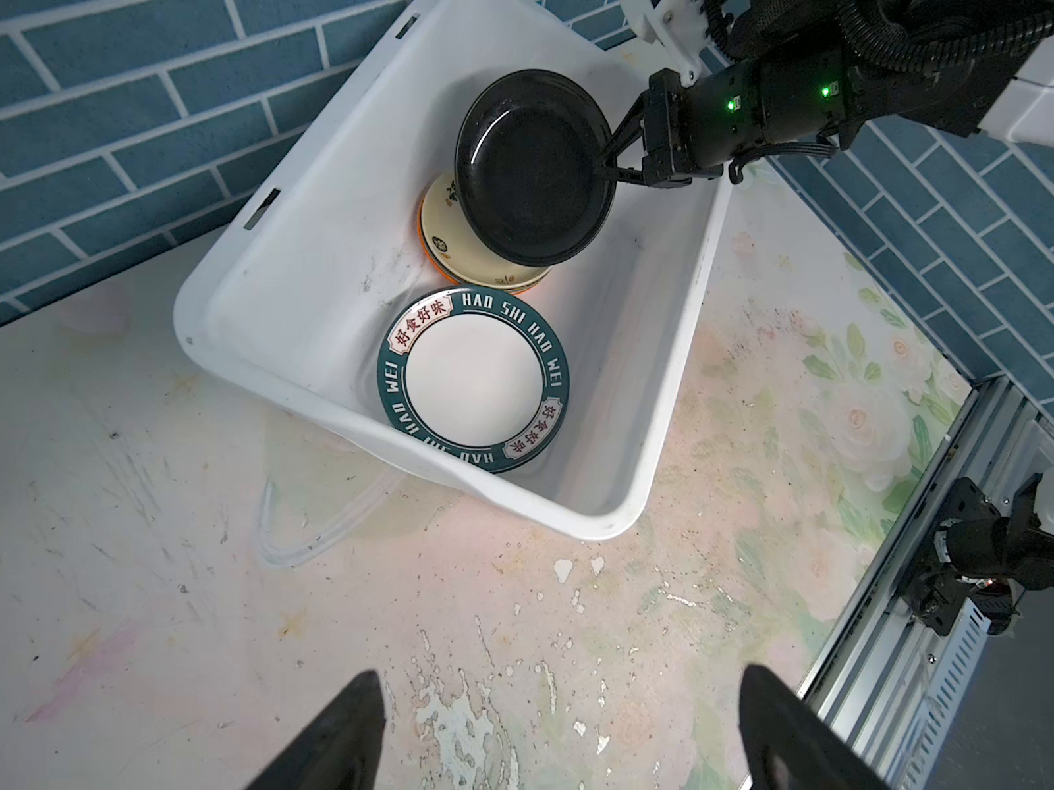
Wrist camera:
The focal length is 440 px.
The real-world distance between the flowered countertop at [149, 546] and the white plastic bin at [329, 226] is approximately 27.2 centimetres.
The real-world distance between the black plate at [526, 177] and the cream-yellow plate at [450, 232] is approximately 10.2 centimetres.
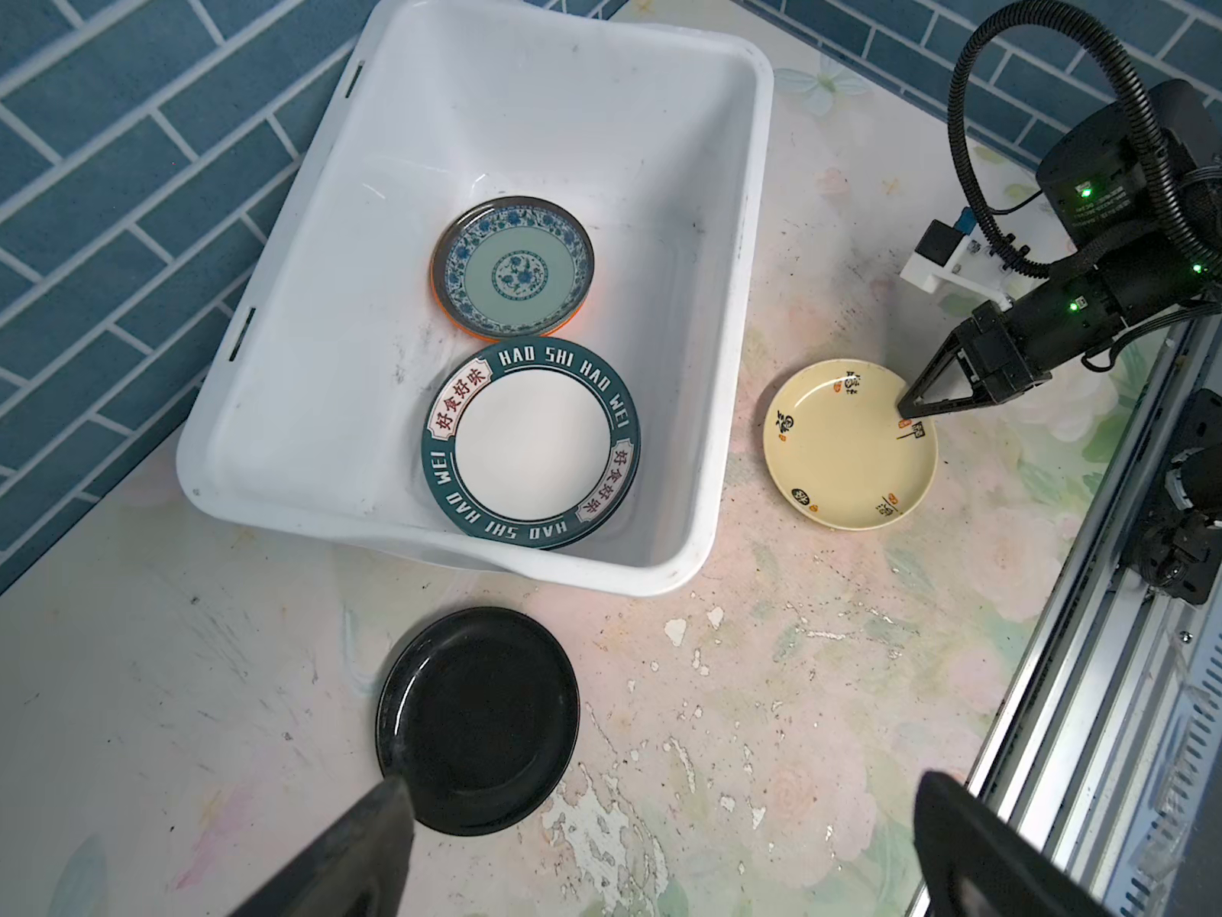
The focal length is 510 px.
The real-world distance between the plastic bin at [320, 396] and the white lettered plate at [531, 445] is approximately 15.4 centimetres.
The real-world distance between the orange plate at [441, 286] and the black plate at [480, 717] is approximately 34.9 centimetres.
